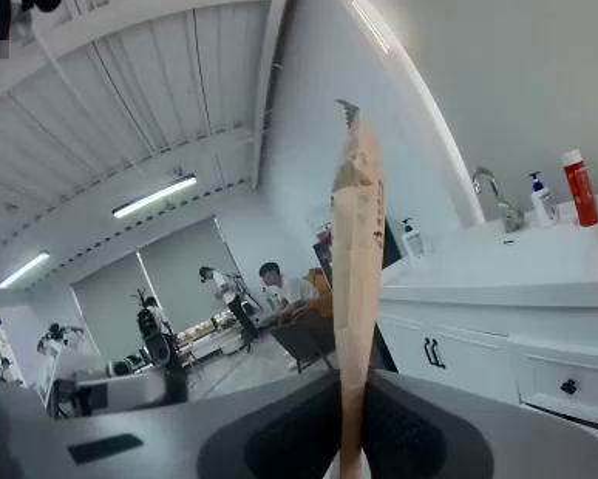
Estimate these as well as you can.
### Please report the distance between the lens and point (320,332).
142.2 centimetres

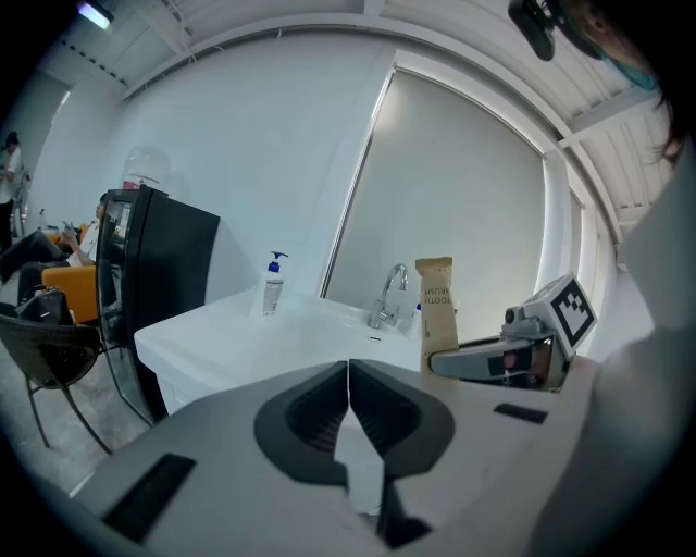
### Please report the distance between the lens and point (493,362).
11.6 centimetres

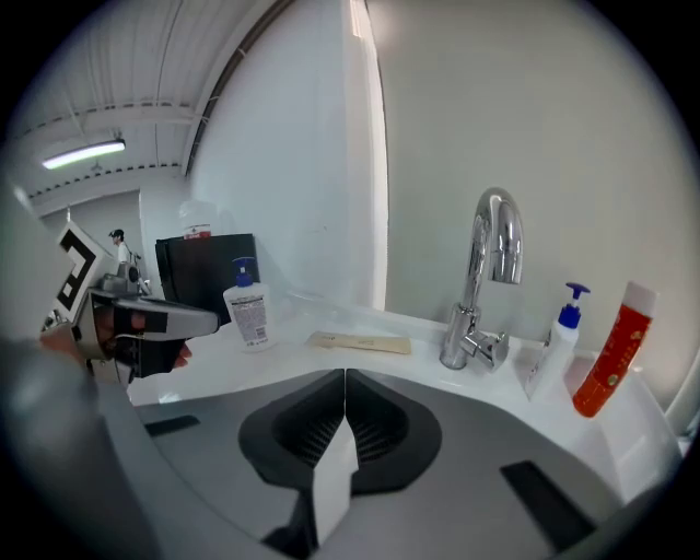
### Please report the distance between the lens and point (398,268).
48.7 centimetres

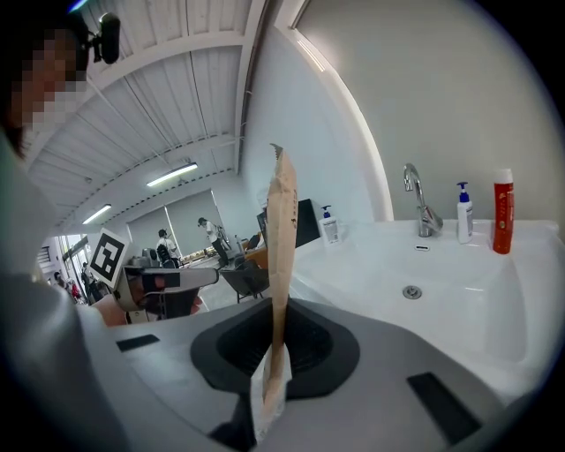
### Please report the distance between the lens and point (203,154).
255.6 centimetres

